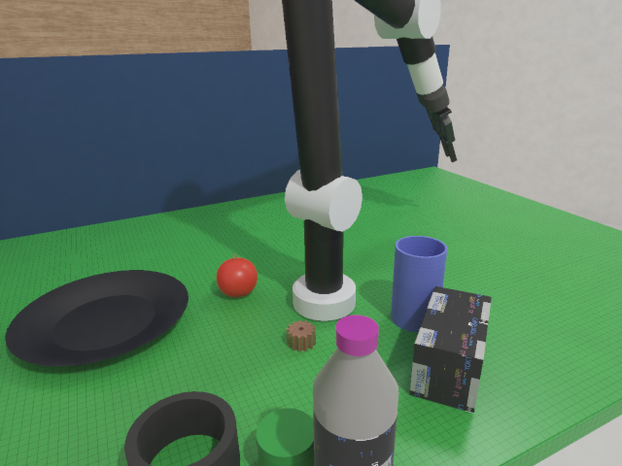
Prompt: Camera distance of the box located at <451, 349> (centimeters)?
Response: About 45.0 cm.

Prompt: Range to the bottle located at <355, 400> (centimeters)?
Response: About 30.3 cm.

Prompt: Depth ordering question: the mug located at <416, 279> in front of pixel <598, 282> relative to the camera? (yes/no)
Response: Yes.

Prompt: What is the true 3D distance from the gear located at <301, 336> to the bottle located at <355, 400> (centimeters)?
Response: About 25.6 cm.

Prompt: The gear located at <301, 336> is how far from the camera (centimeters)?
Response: About 55.5 cm.

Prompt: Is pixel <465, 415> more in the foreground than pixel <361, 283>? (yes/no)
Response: Yes.

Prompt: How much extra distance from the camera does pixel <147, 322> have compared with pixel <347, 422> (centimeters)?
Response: About 31.4 cm.

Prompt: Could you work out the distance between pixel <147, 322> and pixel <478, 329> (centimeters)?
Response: About 43.5 cm.

